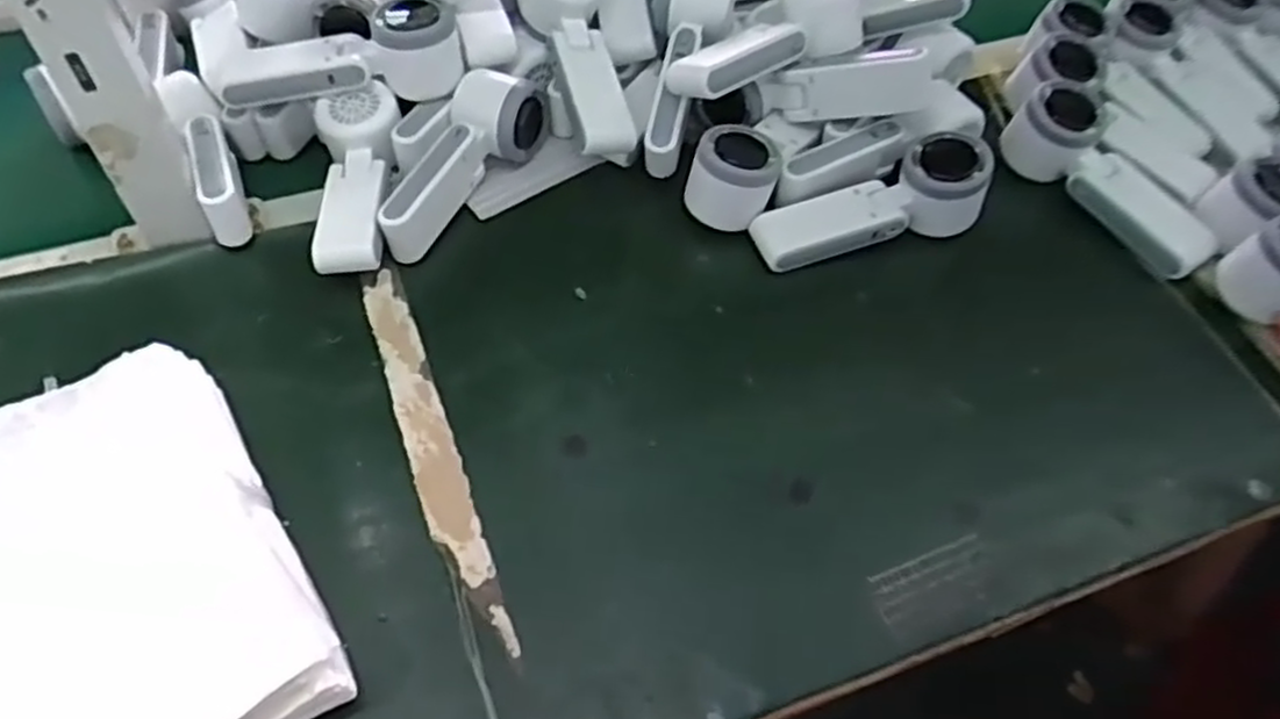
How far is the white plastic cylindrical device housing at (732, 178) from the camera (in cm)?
59.7
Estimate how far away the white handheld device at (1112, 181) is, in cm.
62.5
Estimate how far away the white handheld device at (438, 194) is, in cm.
58.1
